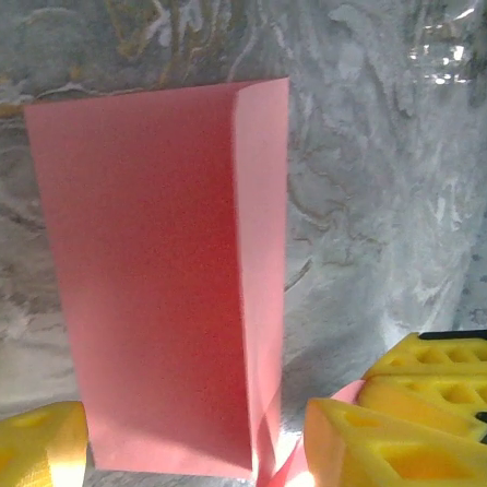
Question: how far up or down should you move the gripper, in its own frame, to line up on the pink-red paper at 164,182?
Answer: up: 51 millimeters

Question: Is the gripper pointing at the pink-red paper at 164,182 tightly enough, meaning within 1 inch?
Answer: no

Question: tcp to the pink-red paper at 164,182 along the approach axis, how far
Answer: ~8 millimeters

